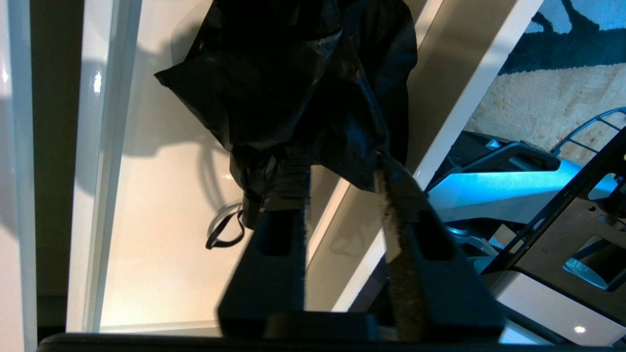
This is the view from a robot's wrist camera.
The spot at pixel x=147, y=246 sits 0.313 m from the camera.
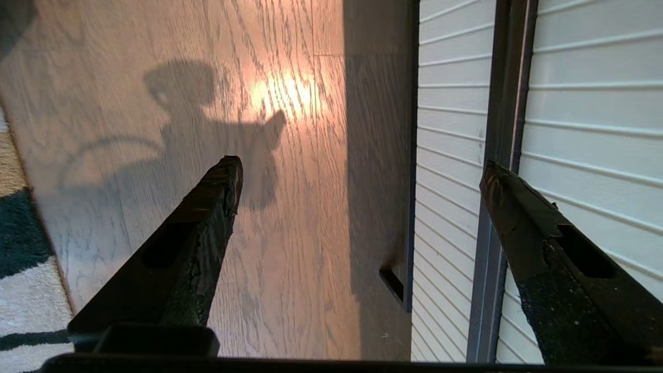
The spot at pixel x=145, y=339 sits 0.056 m from the camera.
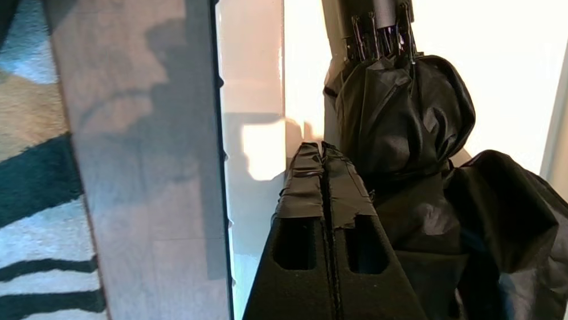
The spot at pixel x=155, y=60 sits 0.480 m from the camera.
